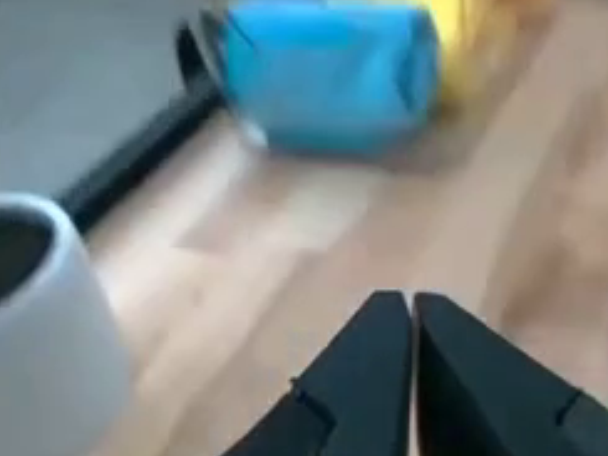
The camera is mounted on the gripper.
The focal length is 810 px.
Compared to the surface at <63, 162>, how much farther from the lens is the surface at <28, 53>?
0.76 m
